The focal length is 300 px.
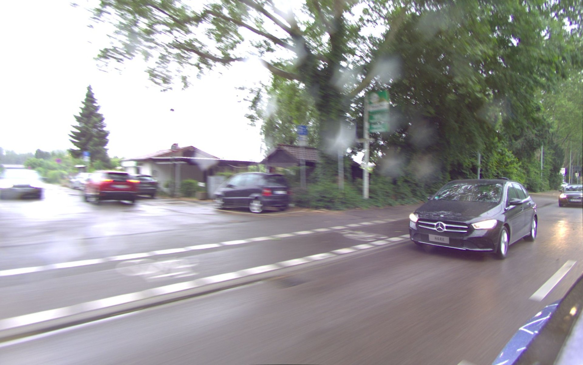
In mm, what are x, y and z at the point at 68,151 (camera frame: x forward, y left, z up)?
(30745, 22380, 2689)

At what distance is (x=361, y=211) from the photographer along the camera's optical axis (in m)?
11.5

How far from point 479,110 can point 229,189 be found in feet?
47.1

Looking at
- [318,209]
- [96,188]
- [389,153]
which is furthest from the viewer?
[389,153]

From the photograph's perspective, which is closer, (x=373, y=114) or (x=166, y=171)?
(x=373, y=114)

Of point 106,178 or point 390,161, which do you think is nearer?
point 106,178

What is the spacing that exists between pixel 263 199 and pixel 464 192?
663 centimetres

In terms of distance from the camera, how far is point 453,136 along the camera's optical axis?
15665 millimetres

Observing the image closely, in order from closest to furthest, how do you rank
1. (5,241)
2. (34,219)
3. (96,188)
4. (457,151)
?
(5,241), (34,219), (96,188), (457,151)

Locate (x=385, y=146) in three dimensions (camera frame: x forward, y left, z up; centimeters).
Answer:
(1921, -623, 198)

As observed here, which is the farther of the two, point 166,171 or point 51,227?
point 166,171

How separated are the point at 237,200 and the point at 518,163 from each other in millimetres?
29909

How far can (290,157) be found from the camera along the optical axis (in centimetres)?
1696

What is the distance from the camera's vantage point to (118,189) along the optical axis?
13437 mm

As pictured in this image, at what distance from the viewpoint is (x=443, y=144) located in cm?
1773

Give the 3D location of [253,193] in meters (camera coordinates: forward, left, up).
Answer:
(11.78, 1.34, -0.56)

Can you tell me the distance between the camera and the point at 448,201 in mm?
6504

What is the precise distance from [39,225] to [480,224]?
9602 millimetres

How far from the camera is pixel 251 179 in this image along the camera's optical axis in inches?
491

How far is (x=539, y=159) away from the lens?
41.2m

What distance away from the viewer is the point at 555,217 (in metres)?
12.2

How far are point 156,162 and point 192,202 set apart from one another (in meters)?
13.2

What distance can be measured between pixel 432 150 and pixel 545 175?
1360 inches
